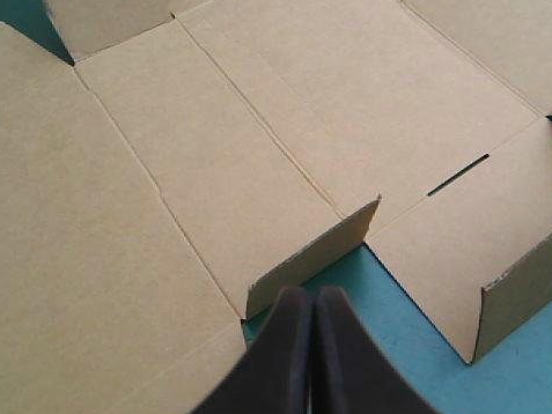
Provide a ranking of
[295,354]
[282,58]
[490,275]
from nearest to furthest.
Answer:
[295,354] → [490,275] → [282,58]

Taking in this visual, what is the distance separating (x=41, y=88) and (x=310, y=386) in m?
0.459

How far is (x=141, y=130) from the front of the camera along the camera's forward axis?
1.519 ft

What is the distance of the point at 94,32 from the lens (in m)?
0.505

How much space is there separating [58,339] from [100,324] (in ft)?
0.089

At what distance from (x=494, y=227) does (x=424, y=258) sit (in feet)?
0.182

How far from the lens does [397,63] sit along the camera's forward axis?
47.1 centimetres

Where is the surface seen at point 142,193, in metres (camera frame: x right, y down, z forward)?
(-0.099, -0.010, 0.434)

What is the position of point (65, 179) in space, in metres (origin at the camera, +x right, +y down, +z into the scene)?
(-0.160, -0.021, 0.447)

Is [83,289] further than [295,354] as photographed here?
Yes

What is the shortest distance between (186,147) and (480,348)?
10.11 inches

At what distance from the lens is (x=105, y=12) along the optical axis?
0.503 m

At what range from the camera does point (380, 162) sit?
426 millimetres

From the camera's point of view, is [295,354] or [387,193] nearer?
[295,354]

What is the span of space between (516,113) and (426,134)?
0.240 ft

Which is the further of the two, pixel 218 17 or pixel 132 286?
pixel 218 17

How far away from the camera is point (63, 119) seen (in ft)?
1.560

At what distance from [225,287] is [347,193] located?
111 mm

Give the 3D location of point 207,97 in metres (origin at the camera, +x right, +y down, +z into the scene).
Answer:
(-0.056, -0.091, 0.473)

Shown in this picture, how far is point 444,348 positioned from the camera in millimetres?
359

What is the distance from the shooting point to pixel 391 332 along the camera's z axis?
0.367 metres

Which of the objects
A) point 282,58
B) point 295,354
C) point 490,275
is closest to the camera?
point 295,354

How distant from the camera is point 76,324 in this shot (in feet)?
1.281
